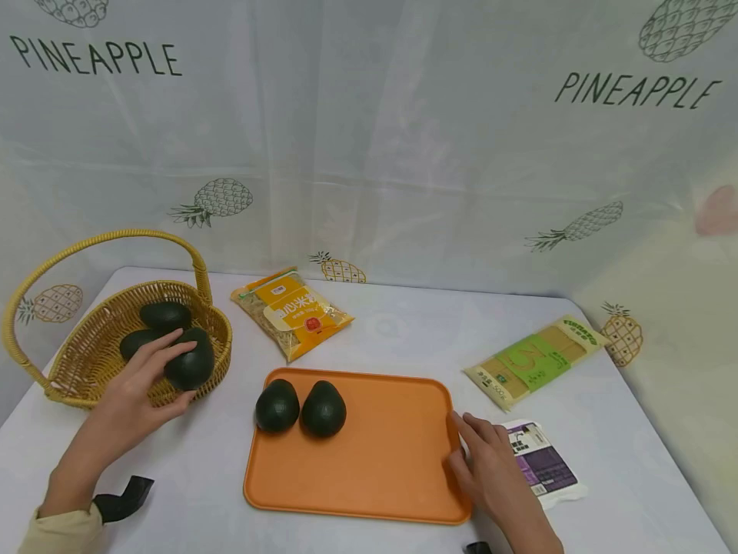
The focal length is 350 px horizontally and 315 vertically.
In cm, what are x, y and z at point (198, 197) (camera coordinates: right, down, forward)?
(-28.0, -14.5, 54.6)

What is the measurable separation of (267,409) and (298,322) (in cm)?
17.8

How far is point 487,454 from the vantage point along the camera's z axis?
469mm

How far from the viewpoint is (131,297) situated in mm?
568

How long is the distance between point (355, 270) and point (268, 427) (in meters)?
0.378

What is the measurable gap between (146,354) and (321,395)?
0.836 ft

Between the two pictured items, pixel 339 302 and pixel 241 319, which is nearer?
pixel 241 319

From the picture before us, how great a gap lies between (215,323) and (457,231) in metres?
0.452

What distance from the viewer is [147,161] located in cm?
47.9

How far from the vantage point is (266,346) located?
24.04 inches

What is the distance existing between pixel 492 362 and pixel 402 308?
20.2 centimetres

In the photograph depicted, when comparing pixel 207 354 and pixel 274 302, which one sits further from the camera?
pixel 274 302

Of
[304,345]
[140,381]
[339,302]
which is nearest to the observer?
[140,381]

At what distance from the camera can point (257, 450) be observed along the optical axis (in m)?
0.481

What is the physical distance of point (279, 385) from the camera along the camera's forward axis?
0.529 meters

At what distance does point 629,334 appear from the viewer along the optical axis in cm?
72.0

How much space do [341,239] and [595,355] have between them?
51.5 cm

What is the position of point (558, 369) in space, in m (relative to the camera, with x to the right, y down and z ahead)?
(0.322, 0.177, 0.653)

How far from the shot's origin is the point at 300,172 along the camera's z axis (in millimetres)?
521

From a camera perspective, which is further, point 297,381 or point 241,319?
point 241,319

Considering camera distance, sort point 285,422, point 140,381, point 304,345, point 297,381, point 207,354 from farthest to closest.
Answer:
point 304,345, point 297,381, point 285,422, point 207,354, point 140,381

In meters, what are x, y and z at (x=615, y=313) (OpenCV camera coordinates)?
(0.461, 0.077, 0.732)

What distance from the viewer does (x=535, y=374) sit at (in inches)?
25.06
